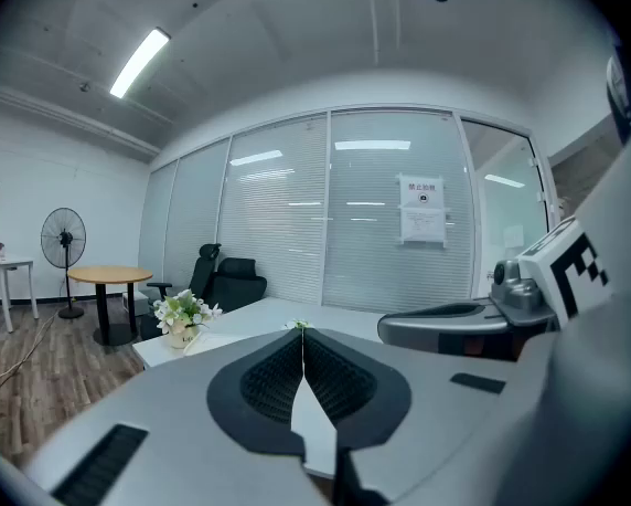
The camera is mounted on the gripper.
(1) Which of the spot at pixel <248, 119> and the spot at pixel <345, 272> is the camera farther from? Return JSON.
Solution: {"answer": "spot at pixel <248, 119>"}
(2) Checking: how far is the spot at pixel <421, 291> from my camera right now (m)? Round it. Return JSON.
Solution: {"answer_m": 1.05}
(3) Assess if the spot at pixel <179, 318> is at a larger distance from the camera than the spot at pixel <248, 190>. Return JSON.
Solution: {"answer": false}
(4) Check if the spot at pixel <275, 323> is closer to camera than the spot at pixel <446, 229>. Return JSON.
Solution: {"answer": true}
